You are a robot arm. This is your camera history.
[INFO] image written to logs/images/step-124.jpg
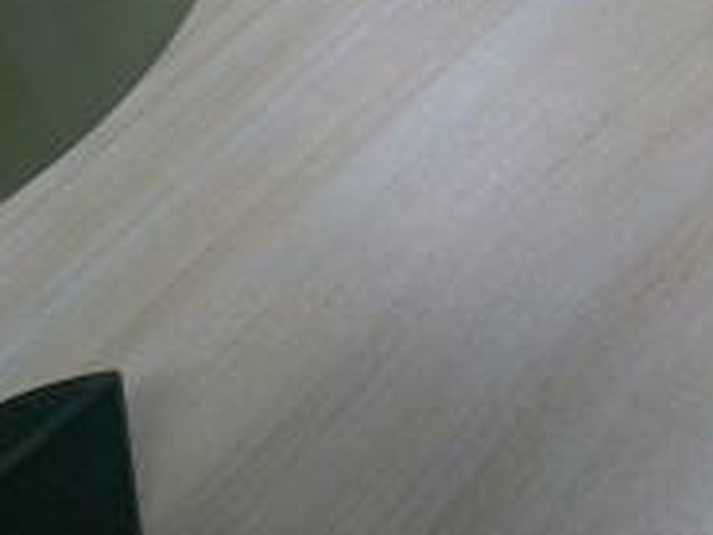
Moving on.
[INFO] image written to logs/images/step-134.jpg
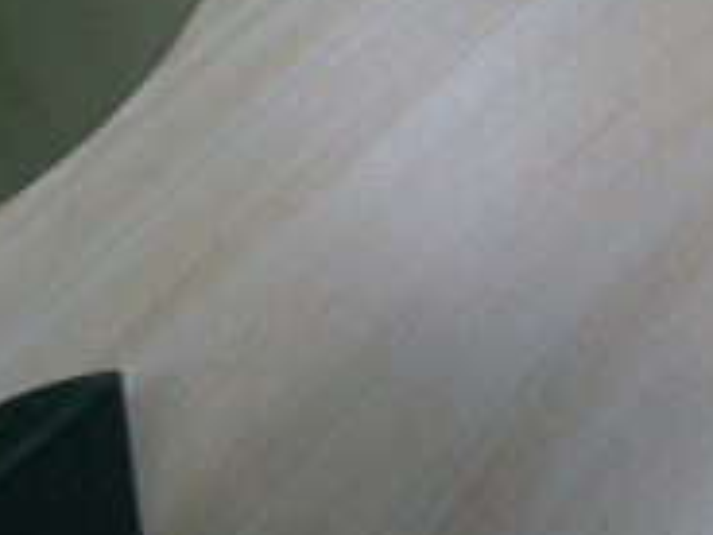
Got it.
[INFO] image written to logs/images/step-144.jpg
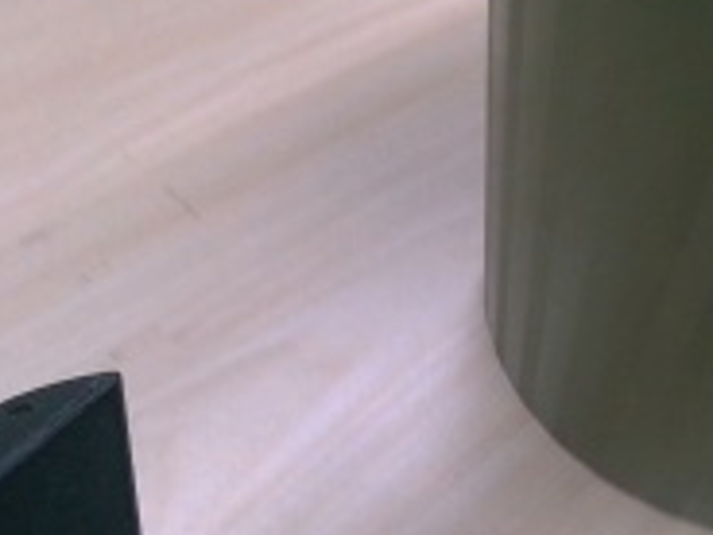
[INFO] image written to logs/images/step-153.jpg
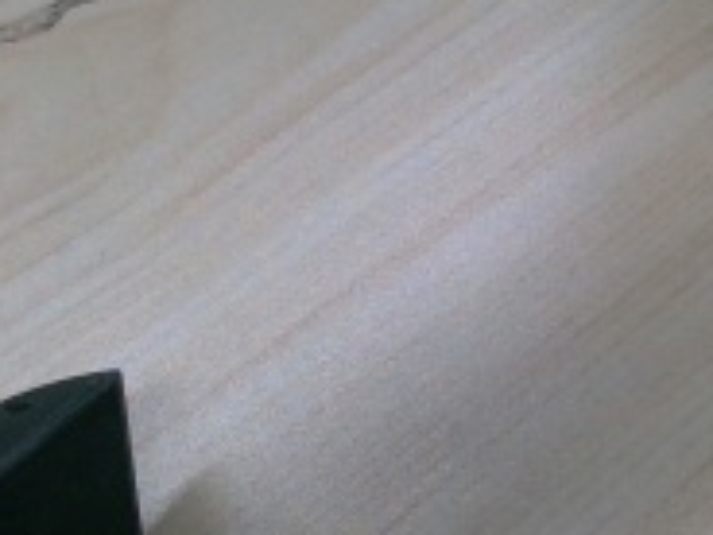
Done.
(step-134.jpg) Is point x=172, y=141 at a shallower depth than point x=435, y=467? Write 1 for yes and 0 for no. 0
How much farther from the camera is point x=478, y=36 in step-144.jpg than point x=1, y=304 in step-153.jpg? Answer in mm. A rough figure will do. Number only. 218
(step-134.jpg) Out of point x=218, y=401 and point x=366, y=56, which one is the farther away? point x=366, y=56
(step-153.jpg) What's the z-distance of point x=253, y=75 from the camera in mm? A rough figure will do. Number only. 138
